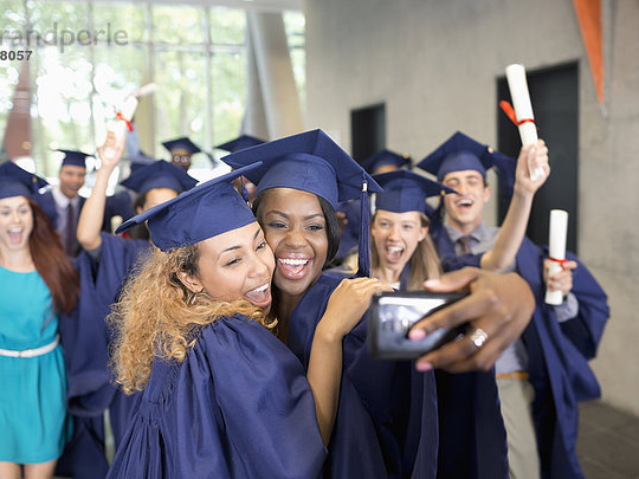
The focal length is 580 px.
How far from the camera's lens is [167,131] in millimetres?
13942

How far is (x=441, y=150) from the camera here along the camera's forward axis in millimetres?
3391

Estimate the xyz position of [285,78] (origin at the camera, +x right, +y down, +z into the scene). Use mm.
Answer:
(-746, -3553, 12793)

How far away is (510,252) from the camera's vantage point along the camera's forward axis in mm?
2463

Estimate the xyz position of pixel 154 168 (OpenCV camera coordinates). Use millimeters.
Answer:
(-1127, -485, 3939)

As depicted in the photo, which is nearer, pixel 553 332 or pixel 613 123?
pixel 553 332

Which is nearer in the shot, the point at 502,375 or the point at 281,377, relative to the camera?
the point at 281,377

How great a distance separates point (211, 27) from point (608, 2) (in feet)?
37.1

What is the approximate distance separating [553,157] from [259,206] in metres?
4.11

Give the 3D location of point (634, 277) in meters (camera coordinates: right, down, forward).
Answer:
(2.31, 0.28, 4.30)

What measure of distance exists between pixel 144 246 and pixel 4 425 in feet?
3.83

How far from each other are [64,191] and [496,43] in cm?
430

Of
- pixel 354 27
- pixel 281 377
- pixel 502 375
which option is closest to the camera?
pixel 281 377

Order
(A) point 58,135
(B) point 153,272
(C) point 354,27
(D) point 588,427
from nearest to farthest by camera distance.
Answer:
(B) point 153,272 → (D) point 588,427 → (C) point 354,27 → (A) point 58,135

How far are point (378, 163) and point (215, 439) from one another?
428cm

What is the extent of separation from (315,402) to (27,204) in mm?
2368

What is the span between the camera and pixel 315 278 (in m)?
1.75

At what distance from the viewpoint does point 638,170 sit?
4.19 metres

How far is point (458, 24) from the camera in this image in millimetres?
6106

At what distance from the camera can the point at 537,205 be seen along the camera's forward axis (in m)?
5.30

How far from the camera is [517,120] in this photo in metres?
1.94

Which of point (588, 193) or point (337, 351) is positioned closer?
point (337, 351)

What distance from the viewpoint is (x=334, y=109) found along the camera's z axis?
9592mm
